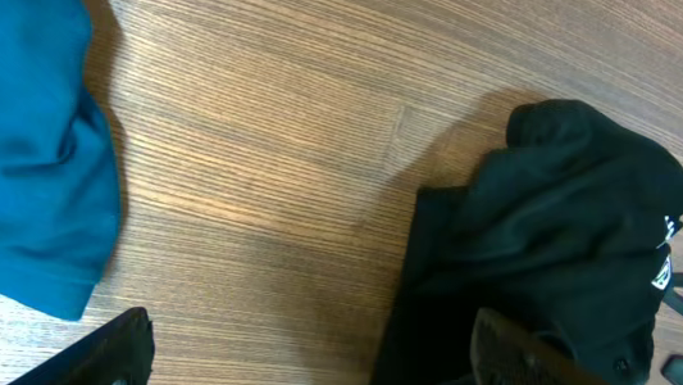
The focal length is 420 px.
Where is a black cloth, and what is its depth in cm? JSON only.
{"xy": [538, 244], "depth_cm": 23.8}
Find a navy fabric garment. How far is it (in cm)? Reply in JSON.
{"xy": [12, 181], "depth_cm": 18.2}
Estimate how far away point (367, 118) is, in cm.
25.1
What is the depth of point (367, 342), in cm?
28.5
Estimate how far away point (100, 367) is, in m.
0.072
